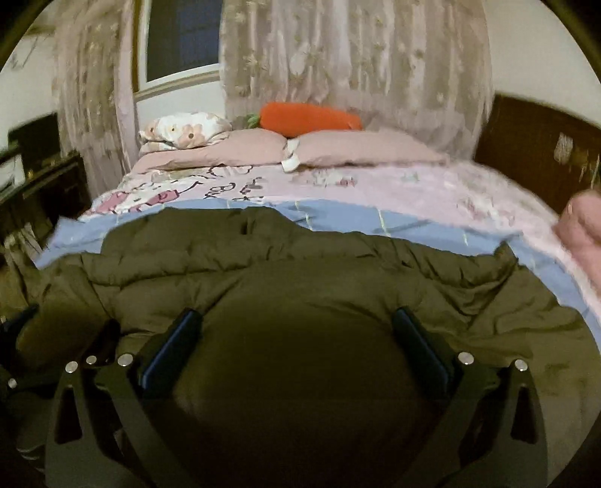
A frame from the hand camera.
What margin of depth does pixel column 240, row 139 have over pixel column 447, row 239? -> Roughly 477 millimetres.
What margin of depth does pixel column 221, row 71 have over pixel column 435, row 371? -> Roughly 812 millimetres.
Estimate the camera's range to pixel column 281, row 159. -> About 790 millimetres from the camera.
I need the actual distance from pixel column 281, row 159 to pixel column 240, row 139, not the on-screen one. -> The distance is about 219 millimetres.
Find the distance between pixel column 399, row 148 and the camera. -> 868 millimetres.
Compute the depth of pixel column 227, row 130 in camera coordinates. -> 879 millimetres, roughly.
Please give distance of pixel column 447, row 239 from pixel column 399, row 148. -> That's roughly 660 millimetres.
